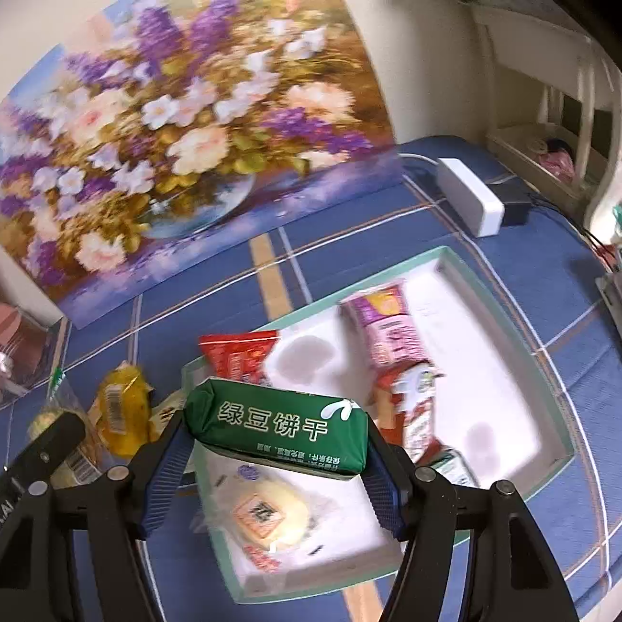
1. If I'm facing the camera, should I look to my right or left of the yellow packet seen at (123, 392) to find the green biscuit packet seen at (317, 435)?
A: right
B: left
B: left
2. Is the part of the white tray seen at (498, 413) lost if only the right half of the frame is kept?
A: no
B: yes
A: no
3. Compared with the right side of the image, does the left side show less or more of the white tray seen at (498, 413)?
A: less
B: more
A: less
4. If I stand where the camera is, which way do I move my hand to go from the green biscuit packet seen at (317, 435) to the yellow packet seen at (123, 392), left or right?
A: left
B: right
A: left
